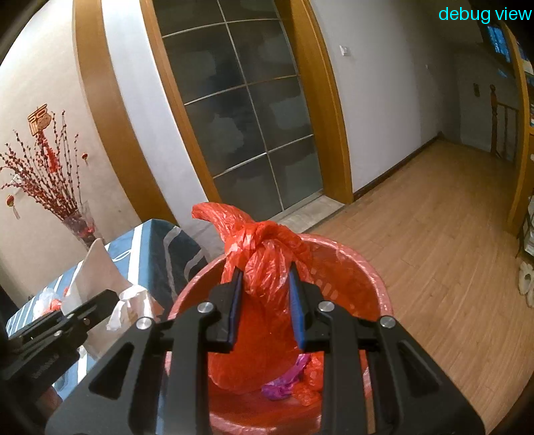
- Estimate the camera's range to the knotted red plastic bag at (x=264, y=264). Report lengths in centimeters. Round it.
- 11 cm.
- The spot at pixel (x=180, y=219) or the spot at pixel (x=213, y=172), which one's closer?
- The spot at pixel (x=180, y=219).
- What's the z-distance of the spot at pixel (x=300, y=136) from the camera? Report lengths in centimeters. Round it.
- 149 cm.
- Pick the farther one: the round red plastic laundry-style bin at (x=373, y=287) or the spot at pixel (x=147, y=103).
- The spot at pixel (x=147, y=103).
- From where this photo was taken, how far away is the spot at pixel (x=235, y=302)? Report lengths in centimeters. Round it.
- 8 cm.
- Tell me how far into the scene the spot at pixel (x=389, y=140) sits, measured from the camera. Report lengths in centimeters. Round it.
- 163 cm.
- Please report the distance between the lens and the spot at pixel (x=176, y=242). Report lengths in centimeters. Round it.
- 61 cm.
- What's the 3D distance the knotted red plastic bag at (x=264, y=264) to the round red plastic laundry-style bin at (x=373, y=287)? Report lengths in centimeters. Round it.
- 16 cm.
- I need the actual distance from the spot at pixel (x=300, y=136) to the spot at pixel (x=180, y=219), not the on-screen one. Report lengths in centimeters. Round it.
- 108 cm.
